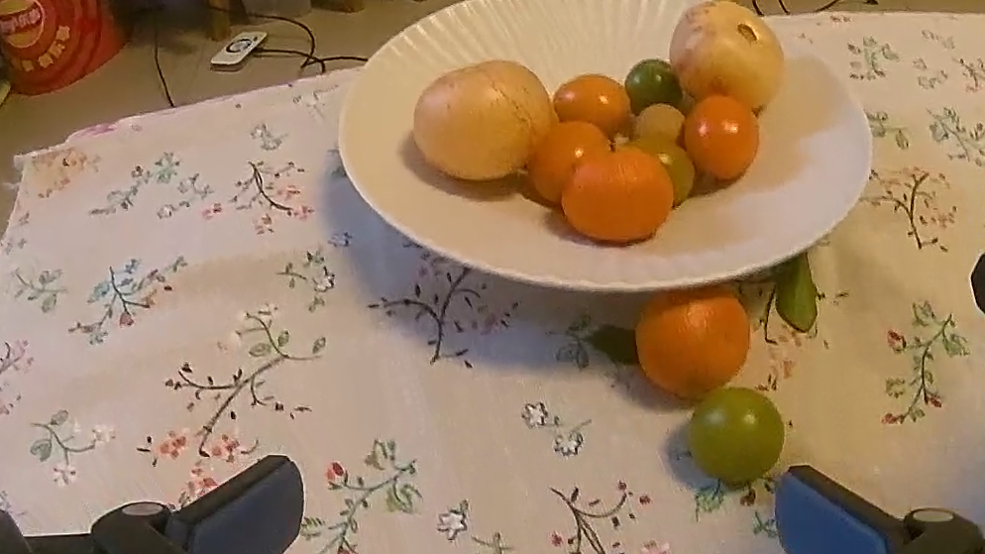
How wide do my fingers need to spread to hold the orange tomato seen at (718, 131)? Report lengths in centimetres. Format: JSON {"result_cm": 3.0}
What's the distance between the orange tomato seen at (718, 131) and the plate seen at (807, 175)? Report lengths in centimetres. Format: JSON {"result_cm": 3.8}
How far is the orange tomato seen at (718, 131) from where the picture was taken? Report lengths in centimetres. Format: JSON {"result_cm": 27.1}
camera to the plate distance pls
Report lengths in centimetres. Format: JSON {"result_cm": 26.6}
